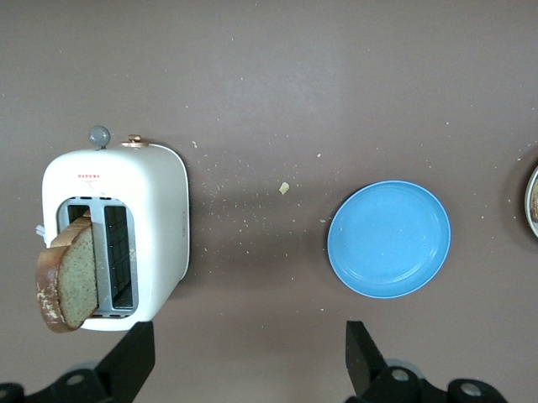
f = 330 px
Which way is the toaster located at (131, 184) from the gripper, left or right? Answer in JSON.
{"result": "left"}

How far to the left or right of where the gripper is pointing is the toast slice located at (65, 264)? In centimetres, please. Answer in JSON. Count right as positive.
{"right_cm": -20}

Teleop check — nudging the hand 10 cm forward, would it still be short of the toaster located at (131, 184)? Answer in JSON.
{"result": true}

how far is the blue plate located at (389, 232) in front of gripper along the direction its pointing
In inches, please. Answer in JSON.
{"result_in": 15}

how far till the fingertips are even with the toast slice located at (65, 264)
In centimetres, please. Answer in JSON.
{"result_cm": 16}

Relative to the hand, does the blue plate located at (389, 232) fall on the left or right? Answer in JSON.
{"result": "right"}

